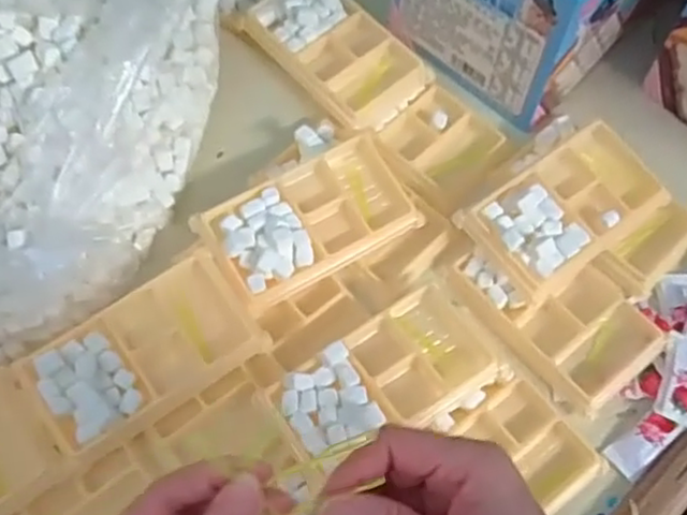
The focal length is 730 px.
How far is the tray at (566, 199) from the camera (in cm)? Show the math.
Edges: (495, 260), (631, 149)
Physical size ≈ 12.0 cm
Size in the image = √((631 − 495)² + (260 − 149)²) = 176 px
Distance from the camera = focal length × physical size ÷ size in the image = 730 × 12.0 ÷ 176 = 49.8 cm
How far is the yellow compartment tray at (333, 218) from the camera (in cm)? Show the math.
Edges: (222, 267), (392, 171)
Physical size ≈ 13.2 cm
Size in the image = √((392 − 222)² + (267 − 171)²) = 195 px
Distance from the camera = focal length × physical size ÷ size in the image = 730 × 13.2 ÷ 195 = 49.4 cm
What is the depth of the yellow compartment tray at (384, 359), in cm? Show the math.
Edges: (269, 395), (483, 339)
Physical size ≈ 13.6 cm
Size in the image = √((483 − 269)² + (395 − 339)²) = 221 px
Distance from the camera = focal length × physical size ÷ size in the image = 730 × 13.6 ÷ 221 = 44.9 cm
